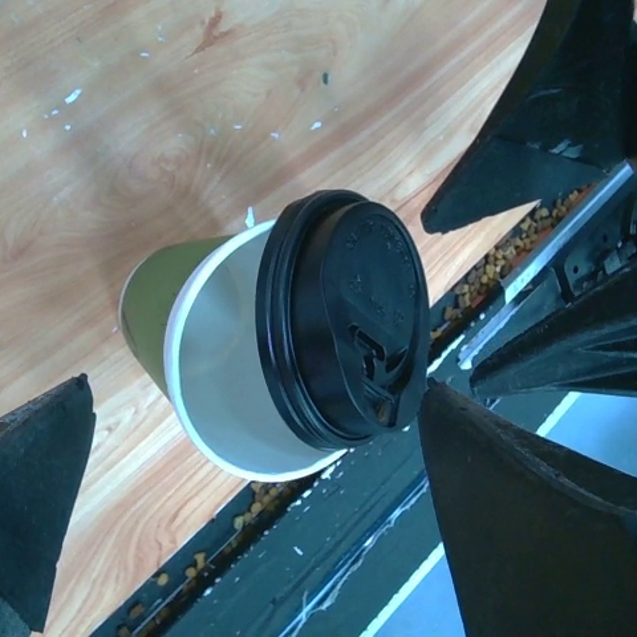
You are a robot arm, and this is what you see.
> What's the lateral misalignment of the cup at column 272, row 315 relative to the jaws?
5 mm to the right
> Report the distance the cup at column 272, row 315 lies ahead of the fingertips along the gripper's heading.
about 28 mm
